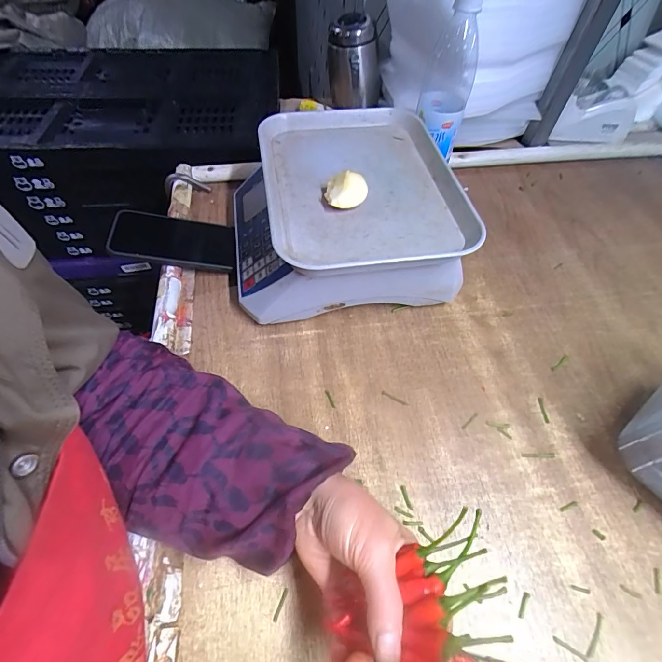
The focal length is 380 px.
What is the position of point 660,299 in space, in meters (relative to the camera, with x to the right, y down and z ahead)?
(0.427, -0.040, 0.491)

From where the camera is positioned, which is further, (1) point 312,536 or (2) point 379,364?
(2) point 379,364

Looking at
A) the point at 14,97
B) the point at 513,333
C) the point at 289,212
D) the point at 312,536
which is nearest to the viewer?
the point at 312,536

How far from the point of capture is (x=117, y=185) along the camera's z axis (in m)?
0.659

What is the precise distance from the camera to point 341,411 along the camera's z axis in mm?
389

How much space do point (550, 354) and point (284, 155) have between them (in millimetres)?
404

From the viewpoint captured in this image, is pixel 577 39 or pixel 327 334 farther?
pixel 577 39

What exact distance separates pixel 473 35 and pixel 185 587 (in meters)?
0.660

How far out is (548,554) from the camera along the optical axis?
323 millimetres

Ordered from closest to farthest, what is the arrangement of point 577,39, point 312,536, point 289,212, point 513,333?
1. point 312,536
2. point 289,212
3. point 513,333
4. point 577,39

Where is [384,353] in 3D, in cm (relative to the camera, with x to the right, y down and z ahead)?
(6.1, 2.5, 43.1)

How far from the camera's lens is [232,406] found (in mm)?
311

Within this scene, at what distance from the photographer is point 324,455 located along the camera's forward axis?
10.90 inches

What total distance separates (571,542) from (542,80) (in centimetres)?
64.4

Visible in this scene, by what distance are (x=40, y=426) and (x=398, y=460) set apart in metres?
0.291

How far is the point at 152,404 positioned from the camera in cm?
29.1

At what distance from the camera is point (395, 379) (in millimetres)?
412

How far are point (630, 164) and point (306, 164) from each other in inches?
23.95

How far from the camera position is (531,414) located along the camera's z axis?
39.6cm

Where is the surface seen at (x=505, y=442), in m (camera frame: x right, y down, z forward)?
(0.173, 0.111, 0.376)

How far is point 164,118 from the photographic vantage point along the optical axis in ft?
2.321

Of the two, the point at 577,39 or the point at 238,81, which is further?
the point at 238,81

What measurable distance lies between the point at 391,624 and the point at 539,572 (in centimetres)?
17.3
